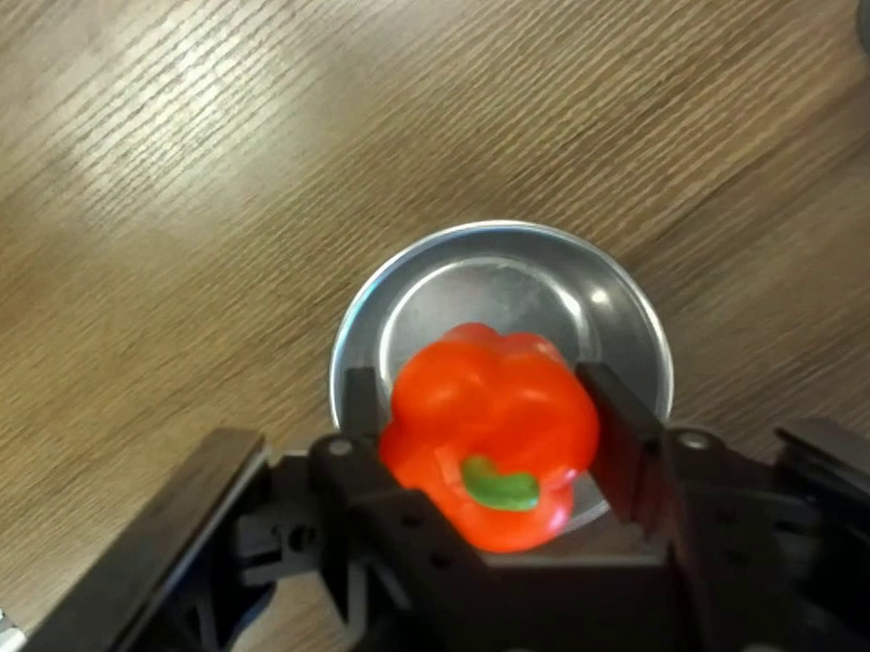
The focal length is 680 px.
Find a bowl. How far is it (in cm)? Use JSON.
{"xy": [501, 284], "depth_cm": 28.2}
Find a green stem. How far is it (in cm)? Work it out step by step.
Pixel: (501, 490)
Opposite edges: (461, 473), (537, 501)
Apparent size = √((537 - 461)² + (501 - 473)²) = 81 px
Physical size ≈ 1.6 cm
Distance from the camera = focal length · physical size / apparent size = 680 · 1.6 / 81 = 13.4 cm
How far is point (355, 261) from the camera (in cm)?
28.7
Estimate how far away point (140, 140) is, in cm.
28.5
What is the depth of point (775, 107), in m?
0.261
